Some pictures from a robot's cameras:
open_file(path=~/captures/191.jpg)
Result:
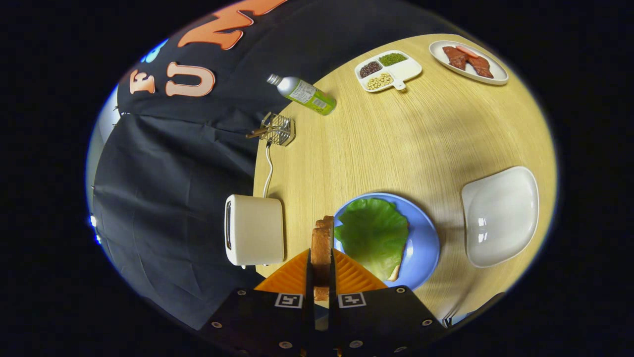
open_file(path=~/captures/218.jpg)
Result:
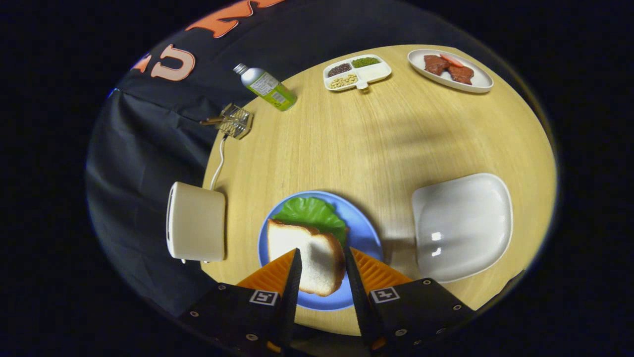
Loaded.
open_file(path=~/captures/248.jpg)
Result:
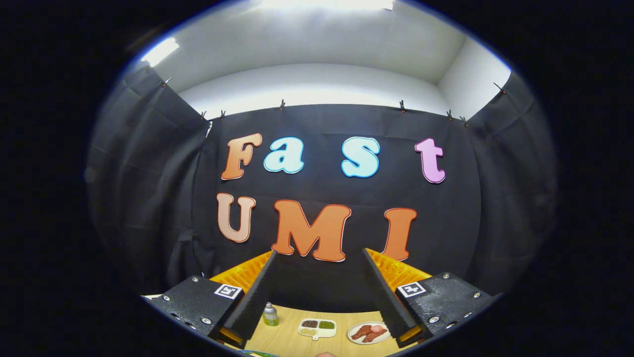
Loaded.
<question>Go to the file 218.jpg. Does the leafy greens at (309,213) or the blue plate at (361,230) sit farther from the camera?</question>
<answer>leafy greens</answer>
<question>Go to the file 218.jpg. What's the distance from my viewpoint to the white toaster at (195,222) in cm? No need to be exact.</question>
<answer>30</answer>
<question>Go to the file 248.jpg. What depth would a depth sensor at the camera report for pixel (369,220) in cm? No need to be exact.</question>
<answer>67</answer>
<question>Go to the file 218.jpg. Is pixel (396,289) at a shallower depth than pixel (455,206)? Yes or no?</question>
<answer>yes</answer>
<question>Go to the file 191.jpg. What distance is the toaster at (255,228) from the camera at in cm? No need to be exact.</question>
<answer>38</answer>
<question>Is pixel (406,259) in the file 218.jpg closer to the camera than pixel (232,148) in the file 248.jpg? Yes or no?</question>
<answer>yes</answer>
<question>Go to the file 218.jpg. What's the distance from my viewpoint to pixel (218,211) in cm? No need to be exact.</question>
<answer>36</answer>
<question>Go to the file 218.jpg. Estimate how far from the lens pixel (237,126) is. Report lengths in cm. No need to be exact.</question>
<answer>42</answer>
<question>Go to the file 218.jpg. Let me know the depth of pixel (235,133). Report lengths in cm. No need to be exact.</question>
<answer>45</answer>
